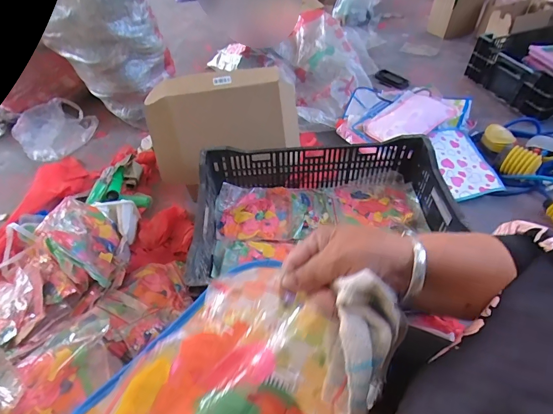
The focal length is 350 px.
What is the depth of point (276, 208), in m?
0.93
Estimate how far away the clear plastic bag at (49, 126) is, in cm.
136.7
